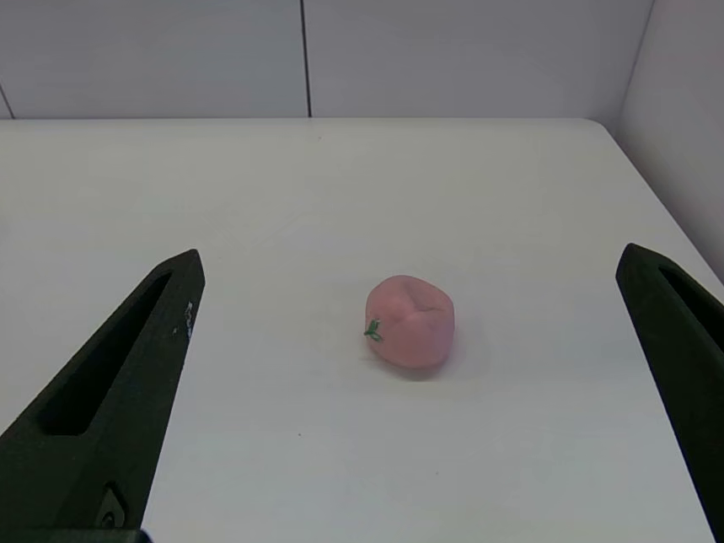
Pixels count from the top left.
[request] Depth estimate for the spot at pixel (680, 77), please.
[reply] about 52.8 centimetres
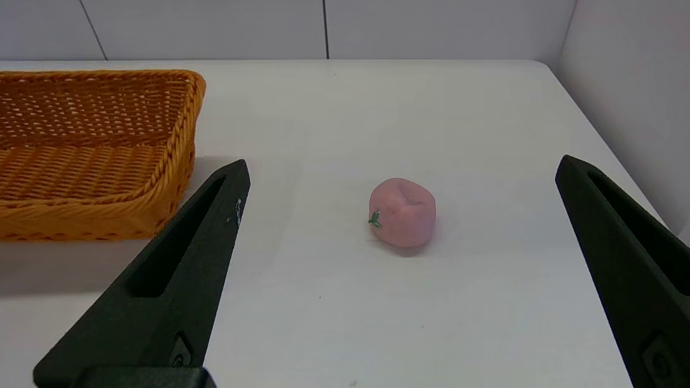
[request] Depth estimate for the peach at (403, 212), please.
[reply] about 30.5 centimetres
